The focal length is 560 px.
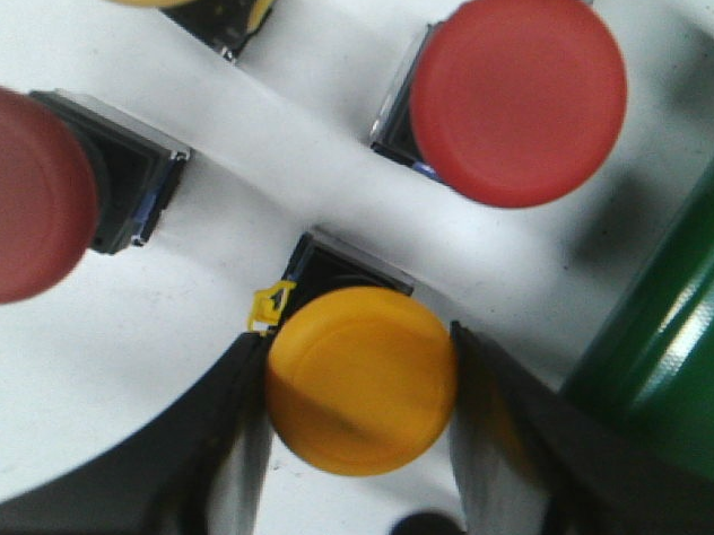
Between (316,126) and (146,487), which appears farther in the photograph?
(316,126)

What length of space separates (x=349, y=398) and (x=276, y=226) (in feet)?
0.269

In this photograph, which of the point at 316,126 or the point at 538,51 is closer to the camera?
the point at 538,51

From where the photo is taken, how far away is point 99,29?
0.515 feet

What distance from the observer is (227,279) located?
0.178 meters

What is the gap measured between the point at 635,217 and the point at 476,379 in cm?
11.6

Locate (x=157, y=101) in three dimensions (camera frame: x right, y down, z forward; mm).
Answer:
(-59, -49, 163)

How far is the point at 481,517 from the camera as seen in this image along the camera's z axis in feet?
0.308

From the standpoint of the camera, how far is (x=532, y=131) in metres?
0.097

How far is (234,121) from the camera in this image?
0.166m

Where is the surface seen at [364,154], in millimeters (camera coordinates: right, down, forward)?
(2, -35, 171)

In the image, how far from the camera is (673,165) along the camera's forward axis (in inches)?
6.97

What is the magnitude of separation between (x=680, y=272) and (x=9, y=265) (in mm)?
129

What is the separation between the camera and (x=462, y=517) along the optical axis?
0.678ft

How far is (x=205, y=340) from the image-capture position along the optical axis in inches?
7.18

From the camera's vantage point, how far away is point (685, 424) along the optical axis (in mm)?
119

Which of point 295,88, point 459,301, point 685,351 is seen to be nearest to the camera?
point 685,351

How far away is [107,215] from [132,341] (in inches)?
2.42

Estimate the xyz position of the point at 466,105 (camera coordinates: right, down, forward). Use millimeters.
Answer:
(19, -28, 95)

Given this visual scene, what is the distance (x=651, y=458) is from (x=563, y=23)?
0.225 feet

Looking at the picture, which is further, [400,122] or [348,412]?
[400,122]

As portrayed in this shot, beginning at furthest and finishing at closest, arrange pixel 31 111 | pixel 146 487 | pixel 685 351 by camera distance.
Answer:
1. pixel 685 351
2. pixel 31 111
3. pixel 146 487

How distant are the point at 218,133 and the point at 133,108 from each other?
0.025 metres
